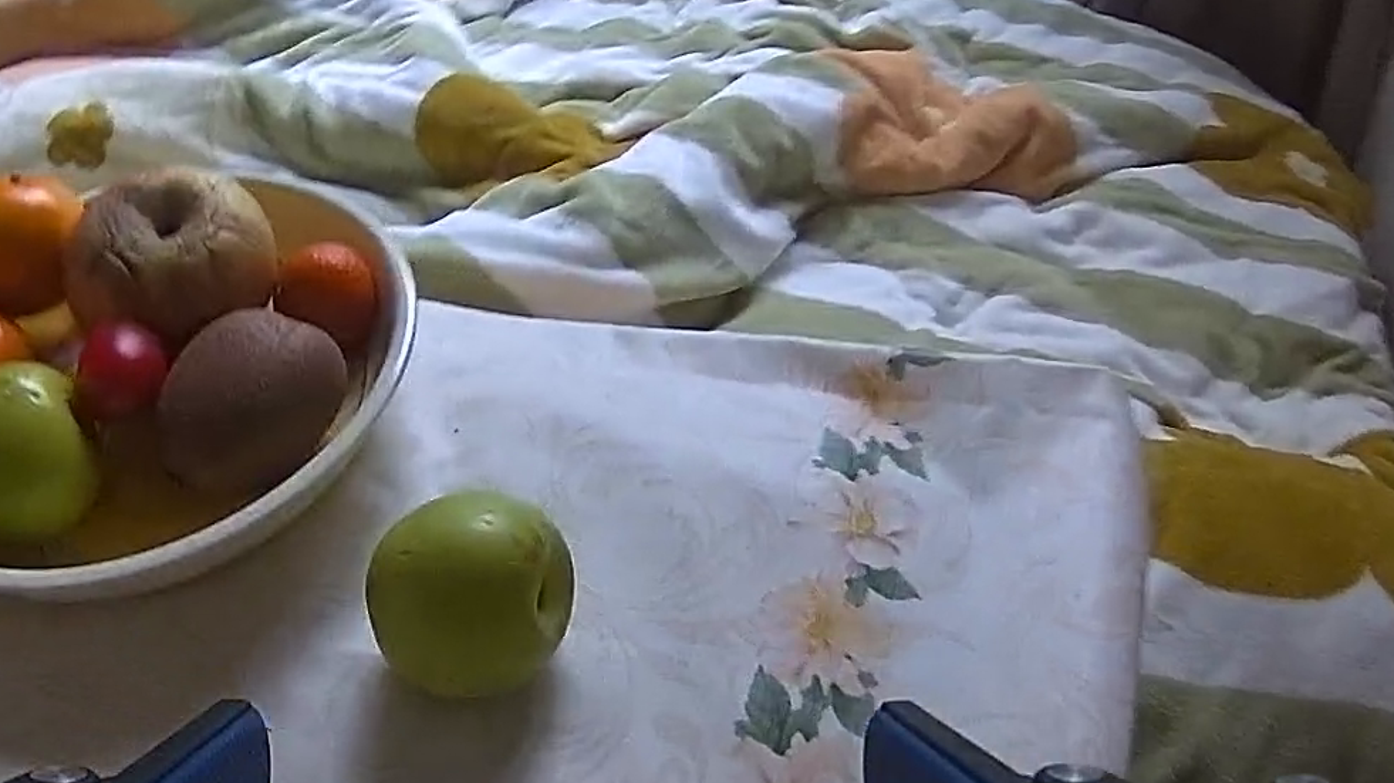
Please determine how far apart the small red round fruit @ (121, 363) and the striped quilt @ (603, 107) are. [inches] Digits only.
24.5
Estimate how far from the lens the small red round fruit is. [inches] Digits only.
11.1
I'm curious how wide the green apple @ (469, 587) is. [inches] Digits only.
2.0
